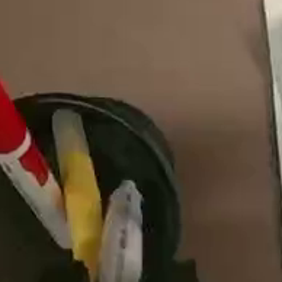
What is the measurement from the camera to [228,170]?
0.958 feet

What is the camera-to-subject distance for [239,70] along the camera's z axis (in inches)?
11.28

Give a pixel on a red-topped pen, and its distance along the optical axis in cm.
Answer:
(6, 141), 17.9 cm

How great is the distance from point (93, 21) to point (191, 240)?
12.5 cm

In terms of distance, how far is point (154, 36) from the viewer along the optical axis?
0.288 metres

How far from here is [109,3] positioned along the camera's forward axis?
0.288m

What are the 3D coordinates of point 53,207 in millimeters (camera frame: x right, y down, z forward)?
(-34, 26, 222)

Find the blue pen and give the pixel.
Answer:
(115, 259)

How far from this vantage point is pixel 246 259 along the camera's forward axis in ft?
0.970

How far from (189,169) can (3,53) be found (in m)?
0.115

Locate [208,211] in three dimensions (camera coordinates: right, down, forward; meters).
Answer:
(0.035, 0.037, 0.295)

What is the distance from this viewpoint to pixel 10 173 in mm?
200

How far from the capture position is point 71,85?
29.4 cm

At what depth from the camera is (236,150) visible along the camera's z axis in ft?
0.953

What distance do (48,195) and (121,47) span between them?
103 mm

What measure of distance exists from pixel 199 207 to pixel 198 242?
0.061 ft
